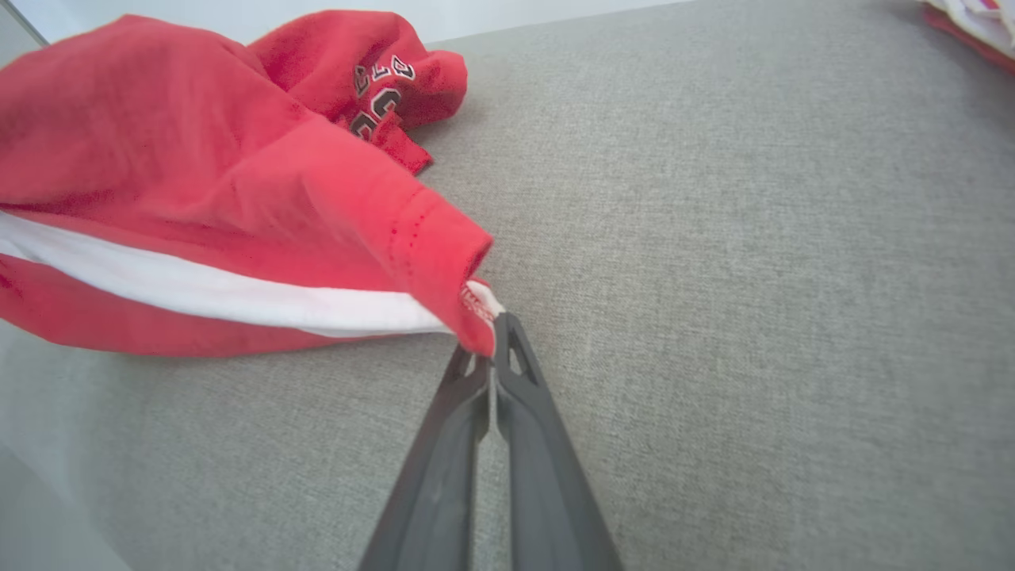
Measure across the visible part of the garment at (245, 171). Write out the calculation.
Real size ~ 12.6 cm
Edge pixels: (245, 47), (246, 352)
Size in the image = sqrt((246 - 245)**2 + (352 - 47)**2) = 305 px
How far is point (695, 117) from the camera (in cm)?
17.7
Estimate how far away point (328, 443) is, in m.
0.140
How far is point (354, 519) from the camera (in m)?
0.124
